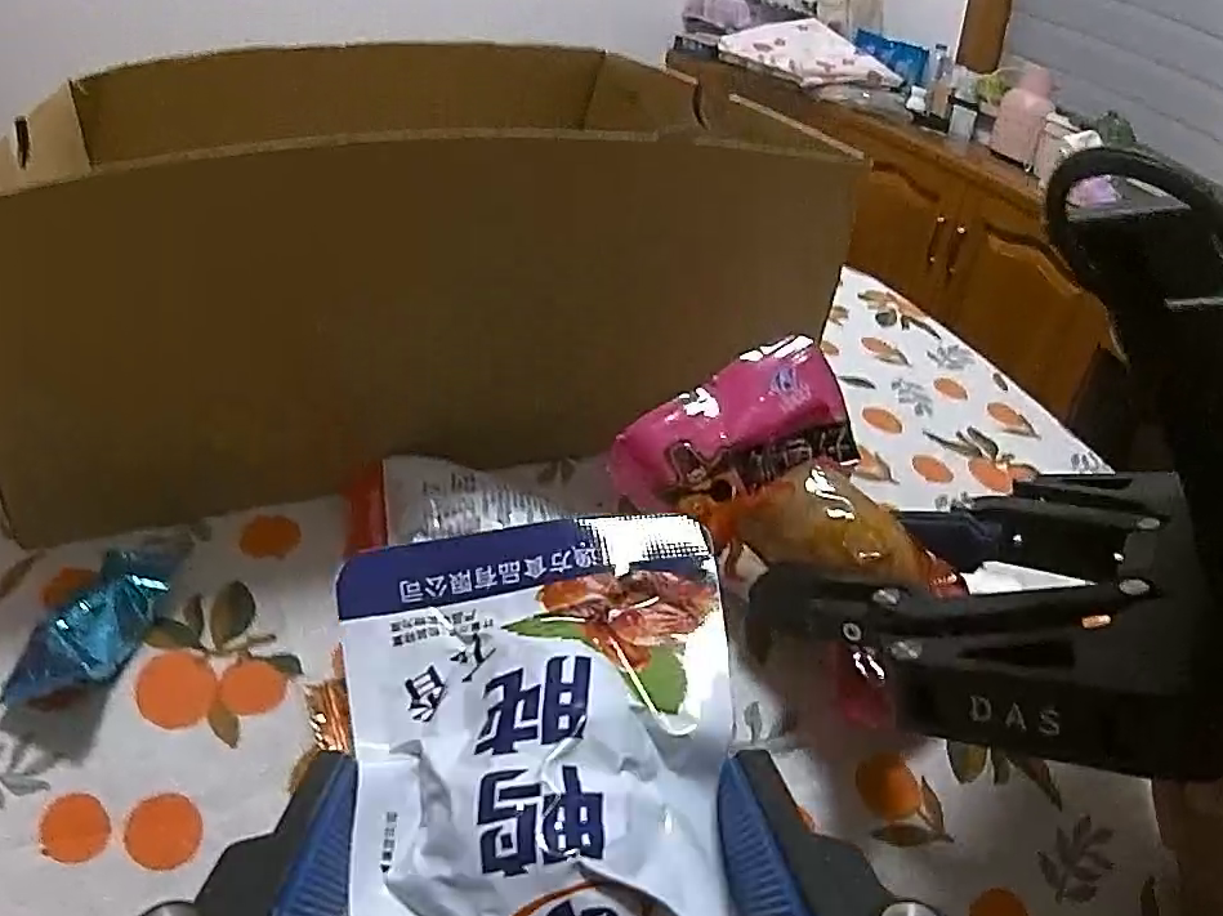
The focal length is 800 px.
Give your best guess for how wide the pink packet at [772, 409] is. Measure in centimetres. Just about 3.5 centimetres.
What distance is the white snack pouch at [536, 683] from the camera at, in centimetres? Its depth is about 12.0 centimetres.
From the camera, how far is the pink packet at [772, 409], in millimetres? Approximately 226 millimetres.
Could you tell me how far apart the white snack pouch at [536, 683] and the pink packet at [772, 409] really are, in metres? Estimated: 0.141 metres.
